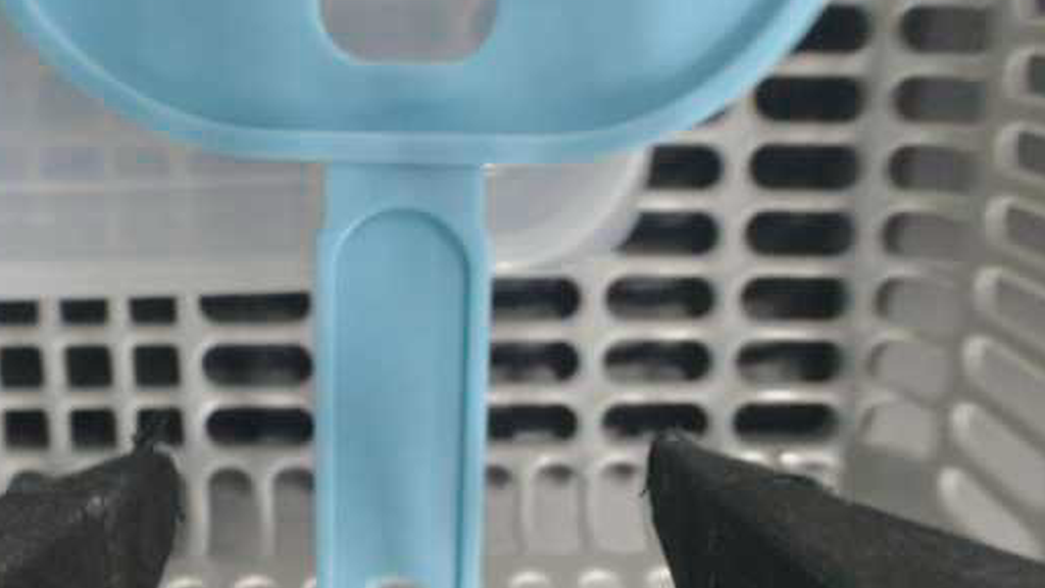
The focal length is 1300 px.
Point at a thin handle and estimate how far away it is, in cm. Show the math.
Pixel: (403, 250)
Opposite edges: (319, 430), (484, 430)
Size in the image = 484 - 319 = 165 px
True size ≈ 2.5 cm
Distance = focal length × true size / size in the image = 1300 × 2.5 / 165 = 19.7 cm
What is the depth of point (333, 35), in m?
0.183
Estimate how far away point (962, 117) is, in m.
0.259
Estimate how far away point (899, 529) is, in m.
0.111
